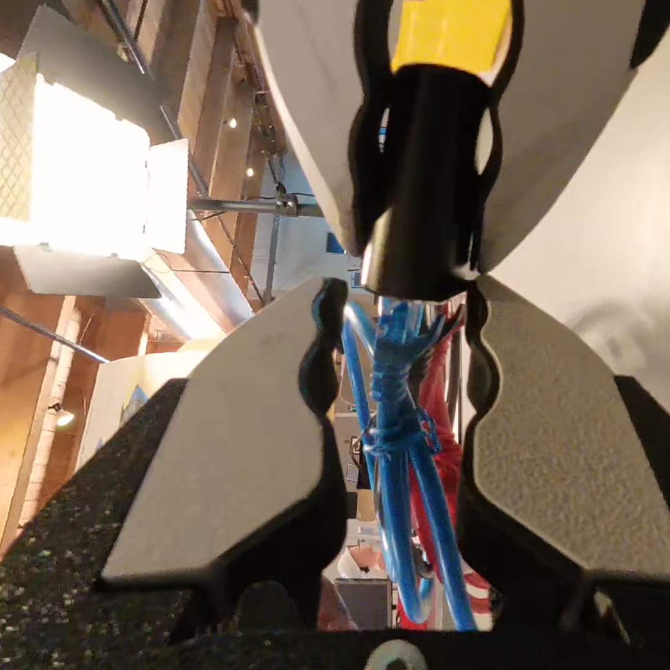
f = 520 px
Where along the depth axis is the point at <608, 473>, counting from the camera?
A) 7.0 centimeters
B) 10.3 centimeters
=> A) 7.0 centimeters
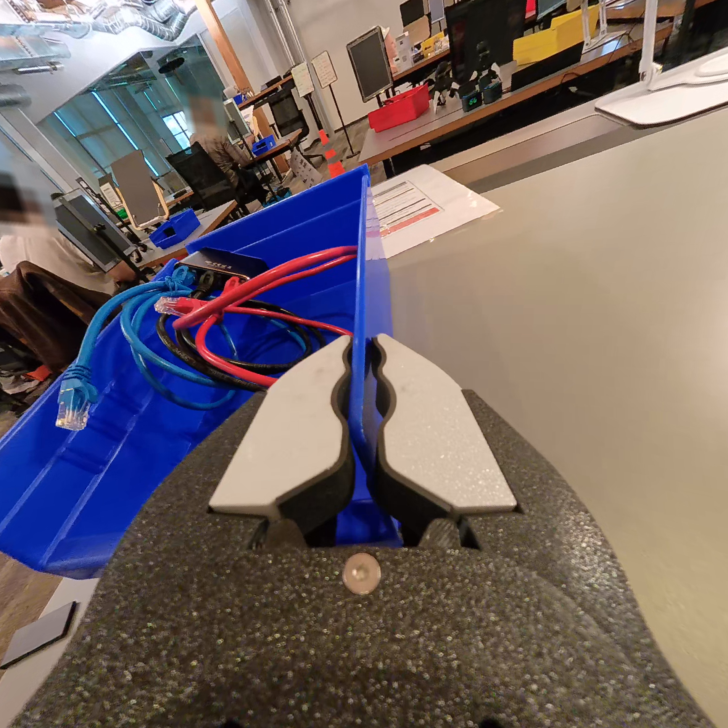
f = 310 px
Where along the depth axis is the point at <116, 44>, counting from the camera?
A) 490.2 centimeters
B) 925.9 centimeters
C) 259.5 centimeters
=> A) 490.2 centimeters
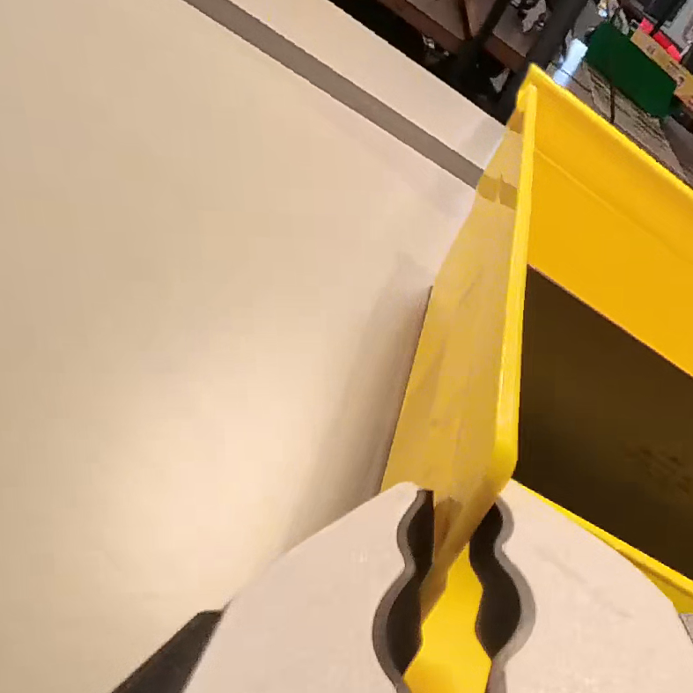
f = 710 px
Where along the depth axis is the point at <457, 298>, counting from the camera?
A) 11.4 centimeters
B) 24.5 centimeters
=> B) 24.5 centimeters
